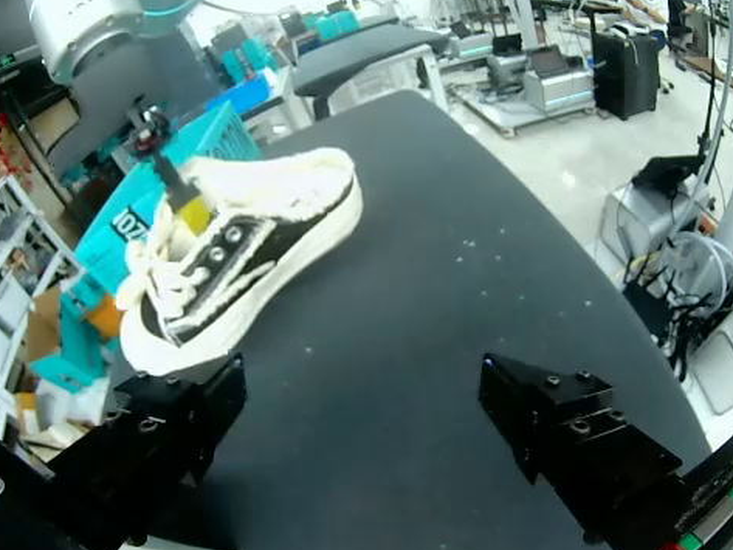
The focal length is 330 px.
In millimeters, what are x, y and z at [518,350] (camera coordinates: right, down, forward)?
(125, 65, 247)

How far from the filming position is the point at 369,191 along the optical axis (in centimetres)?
46.2

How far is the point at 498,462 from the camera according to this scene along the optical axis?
0.646 feet

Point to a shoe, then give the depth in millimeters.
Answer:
[239, 264], 208 millimeters

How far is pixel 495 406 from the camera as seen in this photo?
9.5 centimetres

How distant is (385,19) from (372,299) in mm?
2714

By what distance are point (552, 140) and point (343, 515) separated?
1.913m

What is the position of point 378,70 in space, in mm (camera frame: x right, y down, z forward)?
(54, -835, 1159)

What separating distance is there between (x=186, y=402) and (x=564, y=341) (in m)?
0.267

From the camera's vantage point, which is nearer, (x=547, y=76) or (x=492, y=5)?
(x=547, y=76)

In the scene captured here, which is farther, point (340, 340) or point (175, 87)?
point (175, 87)

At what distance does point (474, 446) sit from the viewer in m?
0.212

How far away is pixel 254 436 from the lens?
0.275 m

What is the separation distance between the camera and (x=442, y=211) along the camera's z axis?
38.3cm

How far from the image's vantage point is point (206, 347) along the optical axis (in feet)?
0.727

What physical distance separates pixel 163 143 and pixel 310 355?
0.762 feet

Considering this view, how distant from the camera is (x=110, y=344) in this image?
1.368 m

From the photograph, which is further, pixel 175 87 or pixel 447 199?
pixel 175 87
